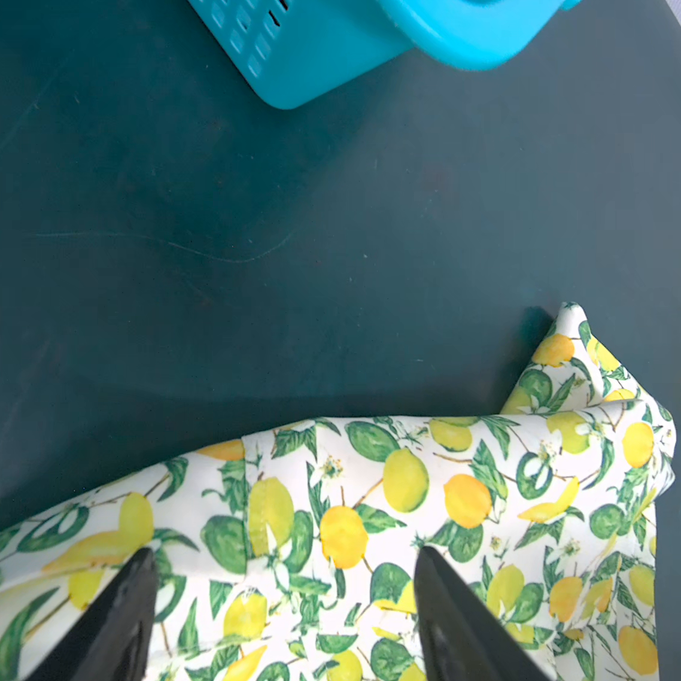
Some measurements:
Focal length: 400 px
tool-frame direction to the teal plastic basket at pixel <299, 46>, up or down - up
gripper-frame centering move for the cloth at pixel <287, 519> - 0.003 meters to the right, then 0.023 meters down
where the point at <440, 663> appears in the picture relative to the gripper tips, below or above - below
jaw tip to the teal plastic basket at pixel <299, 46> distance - 0.157 meters
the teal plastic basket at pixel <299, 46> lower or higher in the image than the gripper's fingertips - higher
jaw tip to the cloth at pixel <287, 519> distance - 0.044 meters
